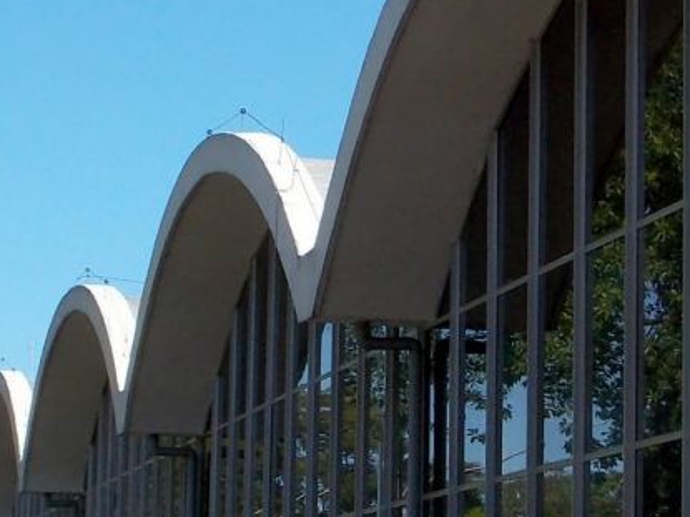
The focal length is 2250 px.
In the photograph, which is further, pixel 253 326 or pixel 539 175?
pixel 253 326

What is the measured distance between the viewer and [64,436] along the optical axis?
38581 millimetres

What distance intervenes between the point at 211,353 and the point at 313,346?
5.02 m

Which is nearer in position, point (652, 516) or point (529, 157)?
point (652, 516)

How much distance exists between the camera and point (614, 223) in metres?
16.6

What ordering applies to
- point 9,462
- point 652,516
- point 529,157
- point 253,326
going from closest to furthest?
point 652,516 < point 529,157 < point 253,326 < point 9,462

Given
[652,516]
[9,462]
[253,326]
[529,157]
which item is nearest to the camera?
[652,516]

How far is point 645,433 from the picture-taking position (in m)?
15.6

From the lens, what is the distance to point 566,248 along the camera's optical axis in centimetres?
1769

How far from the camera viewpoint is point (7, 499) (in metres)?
46.5

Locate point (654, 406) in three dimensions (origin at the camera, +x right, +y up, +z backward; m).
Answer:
(2.14, -1.02, -15.51)

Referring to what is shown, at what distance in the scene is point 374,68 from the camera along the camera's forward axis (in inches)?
744

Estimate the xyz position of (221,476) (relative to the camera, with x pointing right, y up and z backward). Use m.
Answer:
(-1.62, -2.86, -29.55)

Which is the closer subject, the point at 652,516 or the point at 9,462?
the point at 652,516

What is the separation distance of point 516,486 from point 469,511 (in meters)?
1.27

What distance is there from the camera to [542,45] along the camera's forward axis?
1821cm

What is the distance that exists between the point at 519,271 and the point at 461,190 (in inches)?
56.8

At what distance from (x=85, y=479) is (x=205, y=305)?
10.7 m

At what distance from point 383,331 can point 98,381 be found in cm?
1592

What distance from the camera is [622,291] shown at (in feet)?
53.2

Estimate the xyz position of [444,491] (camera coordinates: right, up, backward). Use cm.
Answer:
(90, -210, -2025)

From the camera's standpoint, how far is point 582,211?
17.0 m

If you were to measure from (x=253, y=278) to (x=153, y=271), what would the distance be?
129 cm
